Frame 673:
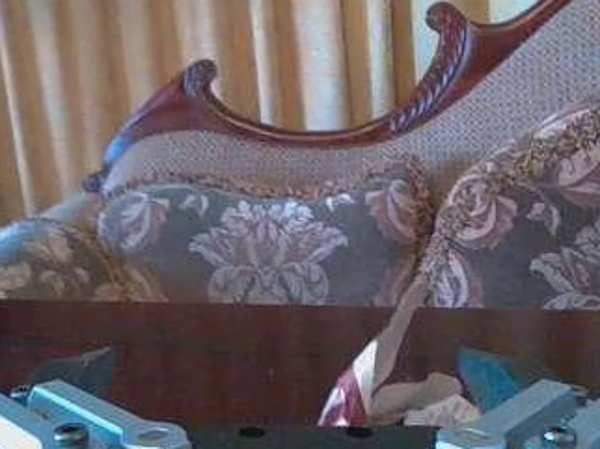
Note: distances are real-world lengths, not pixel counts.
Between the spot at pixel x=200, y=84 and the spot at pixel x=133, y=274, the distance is 0.49 metres.
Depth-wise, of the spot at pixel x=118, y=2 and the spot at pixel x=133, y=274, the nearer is the spot at pixel x=133, y=274.
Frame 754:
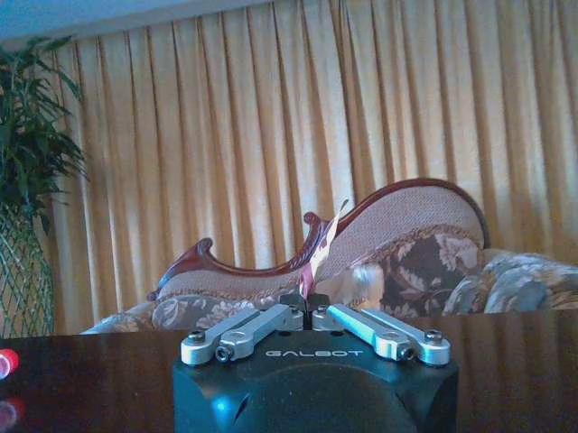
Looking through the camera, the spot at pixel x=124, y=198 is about 2.45 metres away.
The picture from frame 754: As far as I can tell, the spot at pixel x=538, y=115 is 2.08 metres from the camera.
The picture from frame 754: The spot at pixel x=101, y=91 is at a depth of 2.45 metres.
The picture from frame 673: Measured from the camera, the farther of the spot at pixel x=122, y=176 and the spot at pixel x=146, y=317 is the spot at pixel x=122, y=176.
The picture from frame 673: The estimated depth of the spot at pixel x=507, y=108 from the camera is 1.53 metres.
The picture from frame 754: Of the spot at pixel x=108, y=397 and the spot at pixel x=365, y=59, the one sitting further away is the spot at pixel x=365, y=59.
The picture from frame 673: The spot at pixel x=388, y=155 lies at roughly 1.58 metres from the camera.
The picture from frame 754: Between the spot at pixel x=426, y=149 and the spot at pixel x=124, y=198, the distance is 2.04 metres.
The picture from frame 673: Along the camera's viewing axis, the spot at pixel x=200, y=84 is 1.72 metres out.
